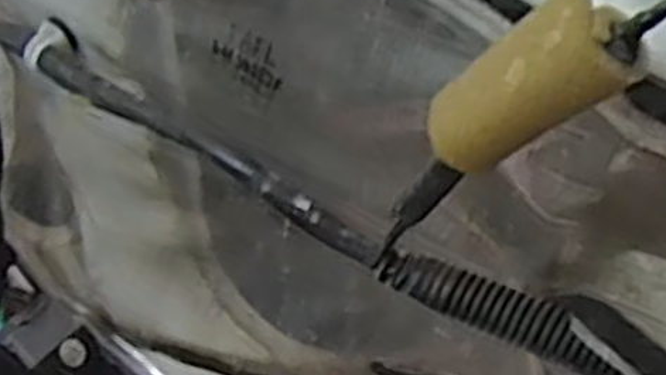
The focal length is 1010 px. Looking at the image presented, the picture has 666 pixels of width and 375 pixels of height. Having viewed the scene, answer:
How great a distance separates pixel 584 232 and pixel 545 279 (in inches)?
1.08

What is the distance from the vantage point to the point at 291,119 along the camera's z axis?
38.5cm

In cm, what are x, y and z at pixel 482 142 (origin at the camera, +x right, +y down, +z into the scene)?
(3.7, -1.1, 25.5)

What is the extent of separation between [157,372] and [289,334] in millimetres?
122

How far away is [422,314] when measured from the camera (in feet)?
1.34

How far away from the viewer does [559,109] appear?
0.784ft

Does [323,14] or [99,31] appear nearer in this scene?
[323,14]

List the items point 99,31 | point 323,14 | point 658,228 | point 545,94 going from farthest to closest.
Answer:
point 99,31
point 323,14
point 658,228
point 545,94

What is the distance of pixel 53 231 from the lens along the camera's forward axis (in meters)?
0.58

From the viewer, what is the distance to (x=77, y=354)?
53.7 centimetres

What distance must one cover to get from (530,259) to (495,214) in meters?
0.02

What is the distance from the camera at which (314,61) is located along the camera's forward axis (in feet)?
1.18

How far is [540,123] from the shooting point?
24.4cm

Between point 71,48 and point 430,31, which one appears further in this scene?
point 71,48

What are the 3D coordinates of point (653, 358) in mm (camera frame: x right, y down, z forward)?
(92, 49, 290)

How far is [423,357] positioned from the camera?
0.42 m

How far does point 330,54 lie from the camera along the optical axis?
352mm

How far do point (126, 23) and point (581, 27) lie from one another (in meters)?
0.24

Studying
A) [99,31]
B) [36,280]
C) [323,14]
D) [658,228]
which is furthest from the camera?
[36,280]

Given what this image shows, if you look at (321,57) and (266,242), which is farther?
(266,242)

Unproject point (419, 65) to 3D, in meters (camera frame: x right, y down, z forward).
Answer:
(0.027, -0.038, 0.321)

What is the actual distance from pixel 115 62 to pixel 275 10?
102mm
